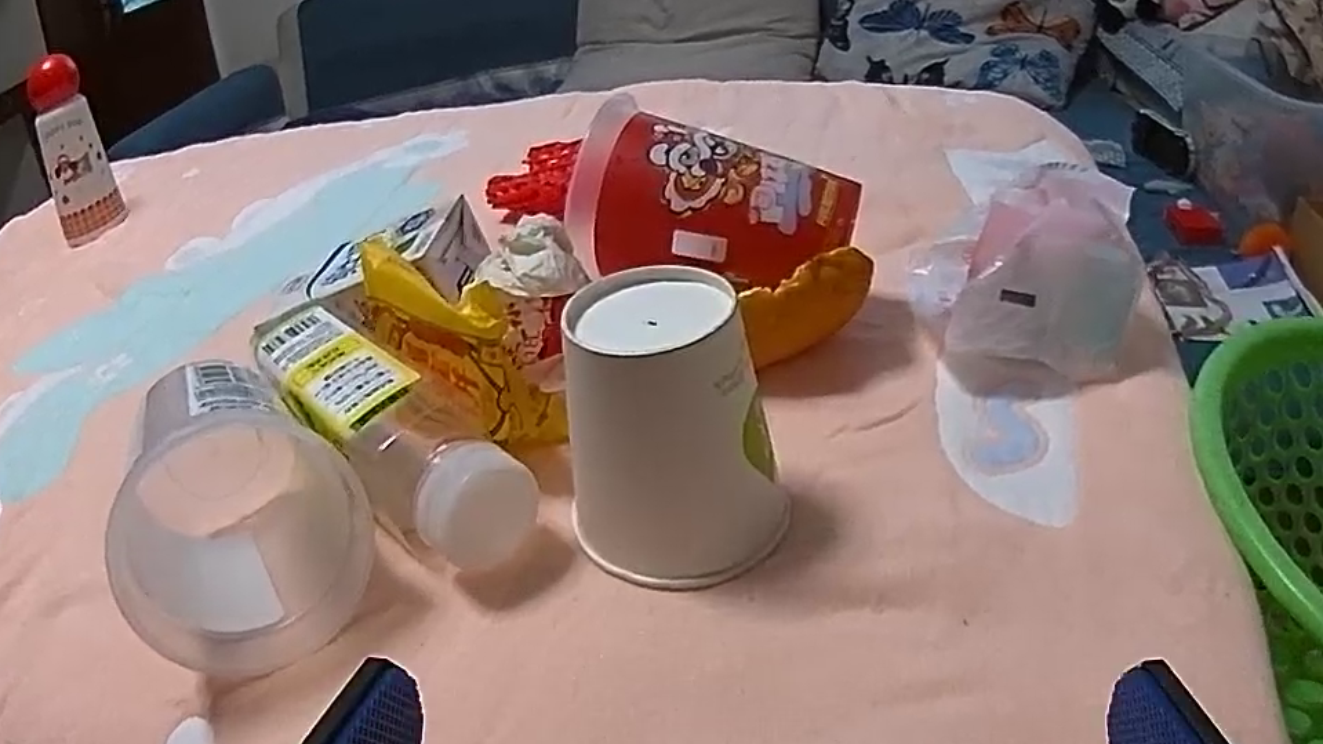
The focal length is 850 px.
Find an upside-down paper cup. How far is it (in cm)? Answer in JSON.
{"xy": [675, 435], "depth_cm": 24.2}
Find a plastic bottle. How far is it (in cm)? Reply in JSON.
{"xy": [399, 420], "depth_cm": 26.6}
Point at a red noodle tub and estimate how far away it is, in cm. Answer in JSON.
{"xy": [716, 199], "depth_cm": 33.6}
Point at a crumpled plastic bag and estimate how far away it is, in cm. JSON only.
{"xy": [1049, 282], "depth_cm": 32.3}
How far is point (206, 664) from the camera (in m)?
0.23
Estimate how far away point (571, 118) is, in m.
0.69
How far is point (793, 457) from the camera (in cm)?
31.7
